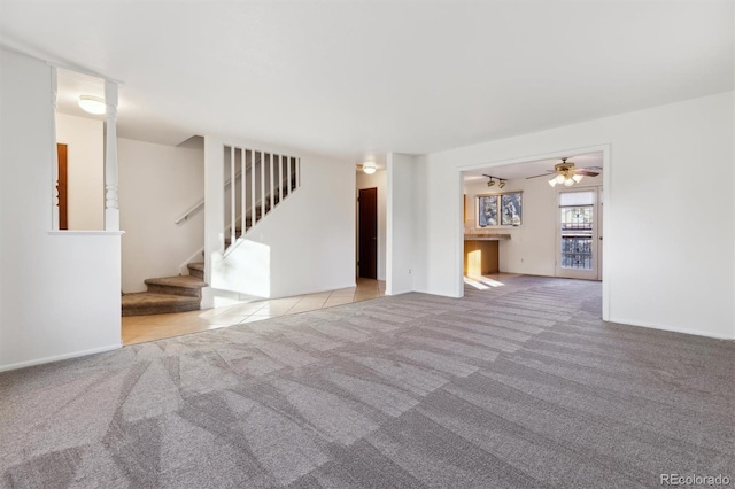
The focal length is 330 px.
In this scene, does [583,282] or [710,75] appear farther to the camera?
[583,282]

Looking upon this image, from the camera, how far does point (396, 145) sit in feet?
17.5

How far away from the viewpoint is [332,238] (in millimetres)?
6414

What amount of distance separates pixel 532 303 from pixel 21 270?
19.3 ft

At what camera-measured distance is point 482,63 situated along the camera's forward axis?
2.74 m

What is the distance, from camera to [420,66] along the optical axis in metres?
2.77

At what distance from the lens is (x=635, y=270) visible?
3.86m

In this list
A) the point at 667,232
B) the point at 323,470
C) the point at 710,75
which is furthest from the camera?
the point at 667,232

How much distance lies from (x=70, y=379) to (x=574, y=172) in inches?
287

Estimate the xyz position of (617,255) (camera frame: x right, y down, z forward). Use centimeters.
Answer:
(302, 13, 398)

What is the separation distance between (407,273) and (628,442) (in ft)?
14.8

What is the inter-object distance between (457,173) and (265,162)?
11.2 ft

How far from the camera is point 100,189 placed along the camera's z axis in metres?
4.42

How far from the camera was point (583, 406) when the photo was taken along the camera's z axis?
2006 millimetres

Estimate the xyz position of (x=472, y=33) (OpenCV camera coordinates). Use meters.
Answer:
(0.74, -1.49, 2.32)

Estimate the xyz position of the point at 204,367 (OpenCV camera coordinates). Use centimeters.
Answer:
(-130, 99, 262)

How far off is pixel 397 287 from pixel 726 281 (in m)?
4.04

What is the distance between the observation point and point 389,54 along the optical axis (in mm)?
2586

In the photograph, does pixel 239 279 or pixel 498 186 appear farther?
pixel 498 186

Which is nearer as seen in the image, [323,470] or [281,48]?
[323,470]

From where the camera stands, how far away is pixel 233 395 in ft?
7.08

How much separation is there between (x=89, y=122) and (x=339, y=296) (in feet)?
14.0

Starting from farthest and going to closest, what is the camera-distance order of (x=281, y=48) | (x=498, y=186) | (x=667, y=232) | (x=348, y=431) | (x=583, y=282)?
1. (x=498, y=186)
2. (x=583, y=282)
3. (x=667, y=232)
4. (x=281, y=48)
5. (x=348, y=431)
